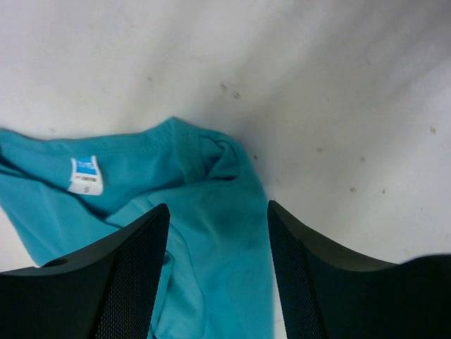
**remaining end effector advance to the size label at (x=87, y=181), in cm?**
Looks like 4.0 centimetres.

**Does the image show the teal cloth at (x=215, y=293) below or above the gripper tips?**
The teal cloth at (x=215, y=293) appears below the gripper tips in the image.

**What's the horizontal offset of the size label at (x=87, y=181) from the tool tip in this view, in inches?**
Estimate: 3.7 inches left.

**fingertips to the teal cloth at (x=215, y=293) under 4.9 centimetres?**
No

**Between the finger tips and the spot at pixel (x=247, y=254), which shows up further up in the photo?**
The finger tips are further up in the photo.

